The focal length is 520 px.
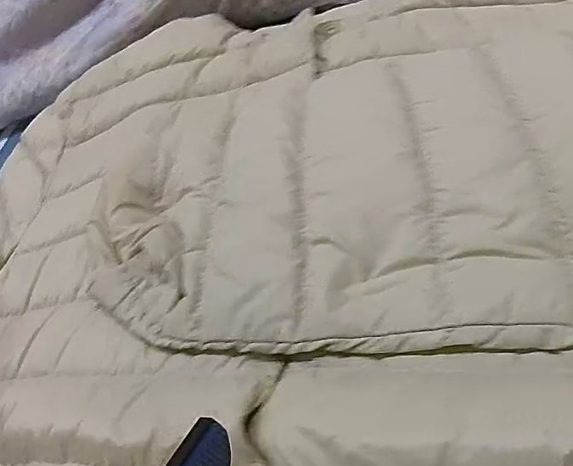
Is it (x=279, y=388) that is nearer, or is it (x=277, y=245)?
(x=279, y=388)

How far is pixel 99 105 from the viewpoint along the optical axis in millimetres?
361

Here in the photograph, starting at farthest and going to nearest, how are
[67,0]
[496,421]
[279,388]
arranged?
[67,0] > [279,388] > [496,421]

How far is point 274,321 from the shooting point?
186 mm

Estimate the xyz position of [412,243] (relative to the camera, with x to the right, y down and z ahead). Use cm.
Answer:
(4.5, 0.3, 18.1)

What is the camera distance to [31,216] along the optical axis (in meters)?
0.333

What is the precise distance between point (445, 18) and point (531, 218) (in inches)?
6.24

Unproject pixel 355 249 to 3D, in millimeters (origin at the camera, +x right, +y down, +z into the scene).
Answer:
(25, 6, 188)

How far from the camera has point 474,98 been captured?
0.213m

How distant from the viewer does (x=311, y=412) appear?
0.526ft

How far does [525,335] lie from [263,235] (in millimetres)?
108

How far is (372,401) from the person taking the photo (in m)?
0.155

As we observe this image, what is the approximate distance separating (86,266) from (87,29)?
0.890 feet

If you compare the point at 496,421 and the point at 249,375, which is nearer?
the point at 496,421

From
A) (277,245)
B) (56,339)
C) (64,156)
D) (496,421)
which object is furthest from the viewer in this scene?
(64,156)

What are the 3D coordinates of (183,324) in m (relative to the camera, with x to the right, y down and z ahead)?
(-0.042, 0.036, 0.207)

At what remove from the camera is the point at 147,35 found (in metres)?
0.408

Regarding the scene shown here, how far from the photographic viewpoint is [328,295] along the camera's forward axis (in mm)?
182

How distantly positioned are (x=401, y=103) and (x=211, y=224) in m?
0.100

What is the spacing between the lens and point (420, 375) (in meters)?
0.154

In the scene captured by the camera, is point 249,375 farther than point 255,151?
No

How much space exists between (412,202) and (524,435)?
9.6cm

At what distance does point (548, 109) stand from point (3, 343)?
0.978 ft
